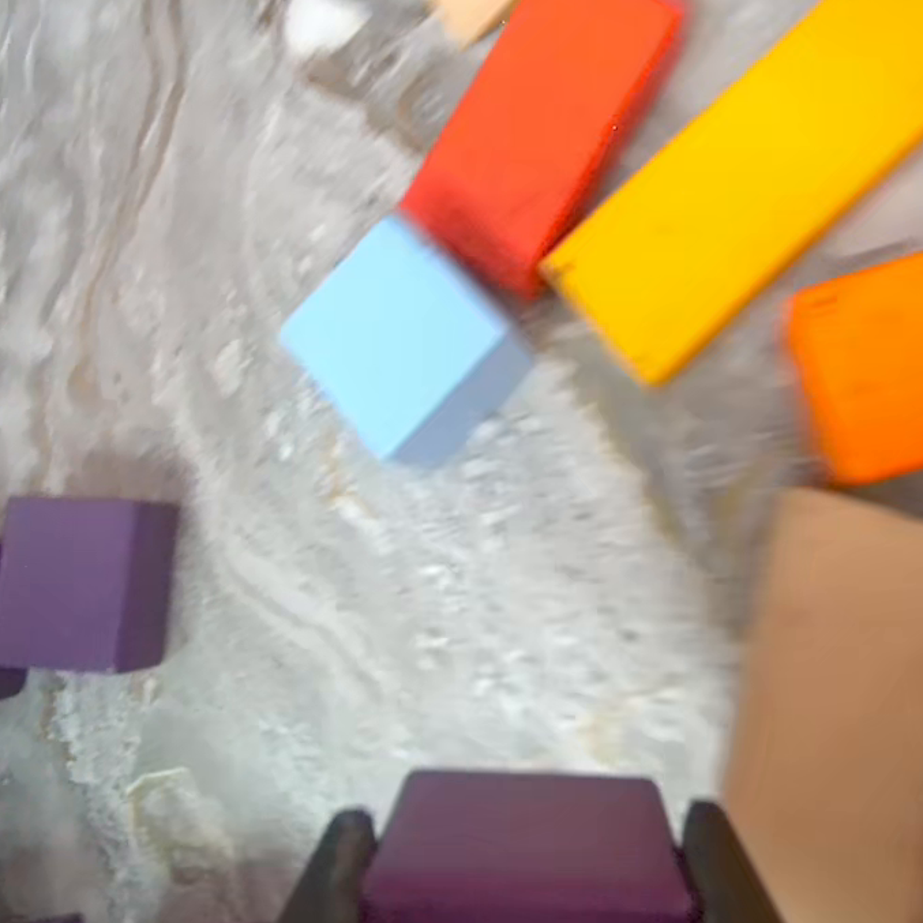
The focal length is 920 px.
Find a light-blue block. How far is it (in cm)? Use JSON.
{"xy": [415, 351], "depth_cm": 15.5}
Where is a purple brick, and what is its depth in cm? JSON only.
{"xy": [87, 550], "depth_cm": 17.7}
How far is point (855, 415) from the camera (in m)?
0.140
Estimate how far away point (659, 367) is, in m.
0.161
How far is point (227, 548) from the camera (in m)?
0.188
